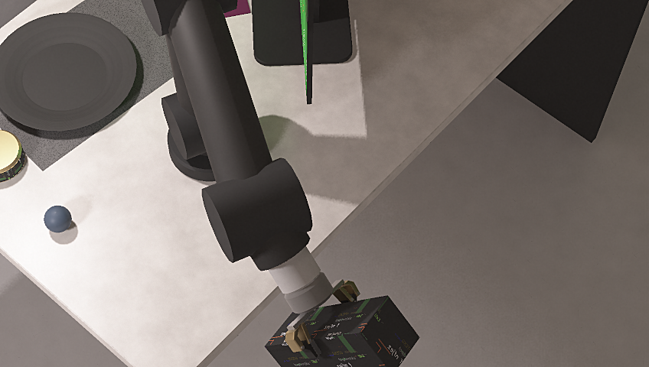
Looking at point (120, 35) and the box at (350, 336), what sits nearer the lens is the box at (350, 336).
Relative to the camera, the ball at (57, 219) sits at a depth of 188 centimetres.
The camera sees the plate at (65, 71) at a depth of 207 centimetres.
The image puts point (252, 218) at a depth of 155 centimetres.
